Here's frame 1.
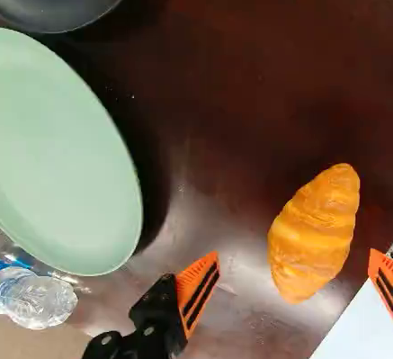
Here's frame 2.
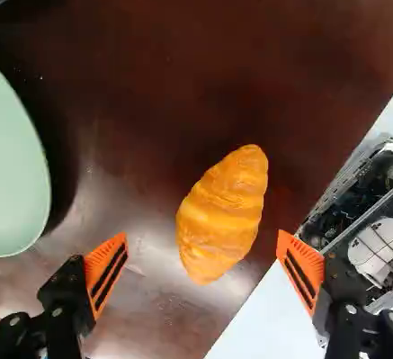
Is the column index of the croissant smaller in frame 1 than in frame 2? No
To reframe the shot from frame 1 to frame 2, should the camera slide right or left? Right
